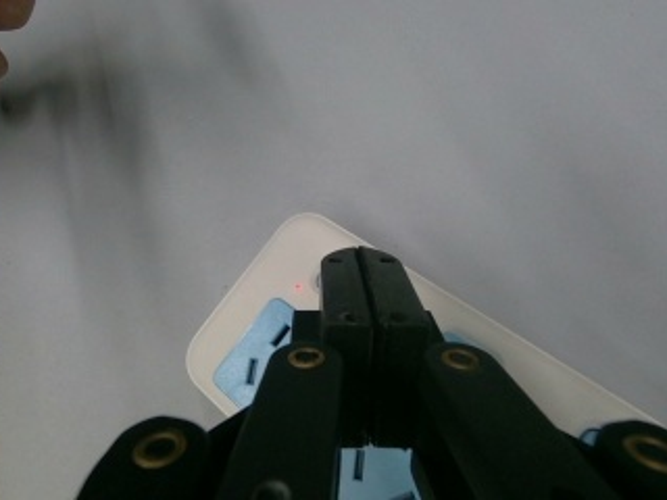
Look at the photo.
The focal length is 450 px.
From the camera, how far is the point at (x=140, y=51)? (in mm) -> 257 mm.
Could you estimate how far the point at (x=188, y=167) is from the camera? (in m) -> 0.216 m.
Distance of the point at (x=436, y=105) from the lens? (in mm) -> 197 mm.
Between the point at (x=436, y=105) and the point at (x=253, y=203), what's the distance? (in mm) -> 90 mm.
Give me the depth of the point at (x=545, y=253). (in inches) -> 6.5 in.
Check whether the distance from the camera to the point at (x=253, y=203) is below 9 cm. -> No.
